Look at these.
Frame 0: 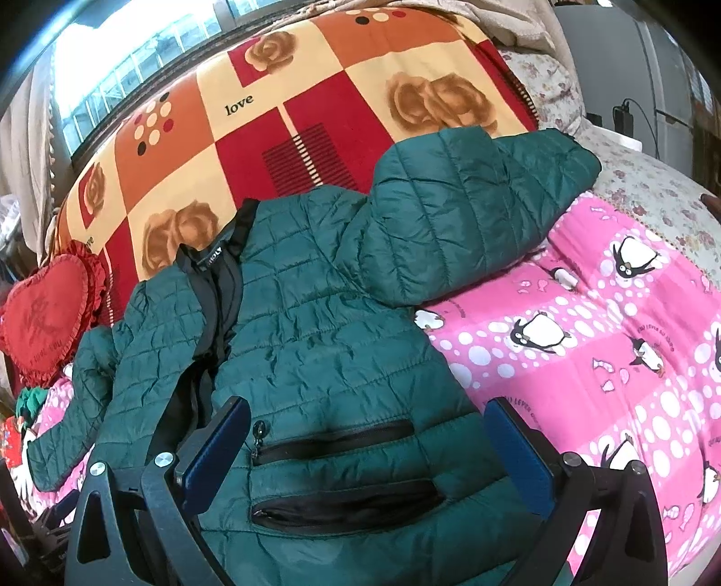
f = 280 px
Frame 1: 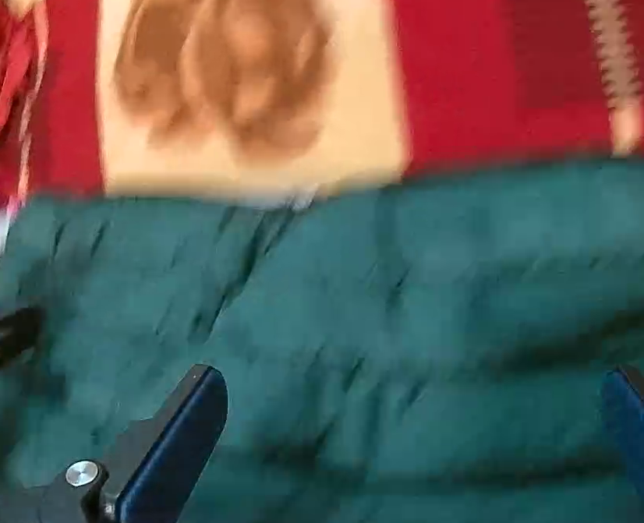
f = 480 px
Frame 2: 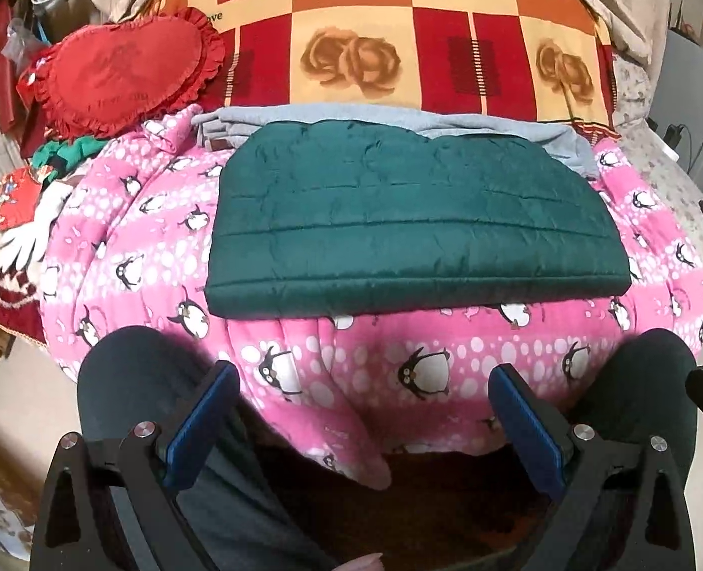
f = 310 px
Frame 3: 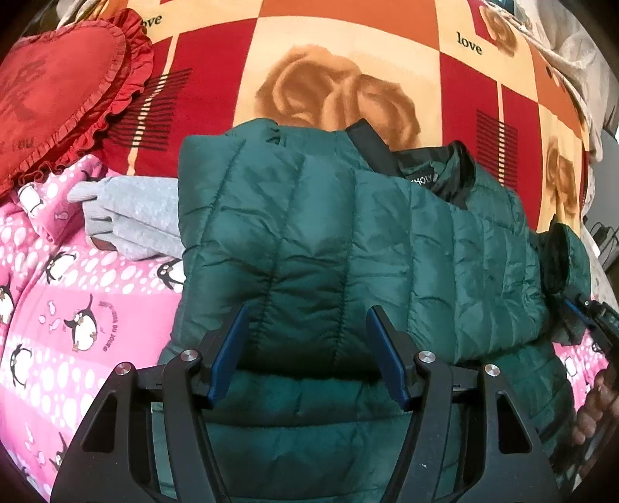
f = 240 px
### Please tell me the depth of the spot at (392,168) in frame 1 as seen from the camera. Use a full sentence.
The estimated depth of the spot at (392,168) in frame 1 from the camera is 30.5 centimeters.

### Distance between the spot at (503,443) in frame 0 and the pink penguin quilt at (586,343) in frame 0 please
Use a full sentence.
The segment joining the spot at (503,443) in frame 0 and the pink penguin quilt at (586,343) in frame 0 has a length of 17.1 centimeters.

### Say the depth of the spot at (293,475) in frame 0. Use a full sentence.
The camera sees the spot at (293,475) in frame 0 at a depth of 15.2 centimeters.

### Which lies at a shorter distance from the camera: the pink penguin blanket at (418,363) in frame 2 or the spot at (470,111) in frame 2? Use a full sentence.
The pink penguin blanket at (418,363) in frame 2 and the spot at (470,111) in frame 2 differ in depth, and the closer of them is the pink penguin blanket at (418,363) in frame 2.

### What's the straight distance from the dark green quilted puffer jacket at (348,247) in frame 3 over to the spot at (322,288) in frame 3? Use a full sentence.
The 3D distance between the dark green quilted puffer jacket at (348,247) in frame 3 and the spot at (322,288) in frame 3 comes to 3.3 centimeters.

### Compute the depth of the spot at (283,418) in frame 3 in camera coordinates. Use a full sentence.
The spot at (283,418) in frame 3 has a depth from the camera of 11.0 centimeters.

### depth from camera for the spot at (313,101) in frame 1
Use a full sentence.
The camera sees the spot at (313,101) in frame 1 at a depth of 31.1 centimeters.

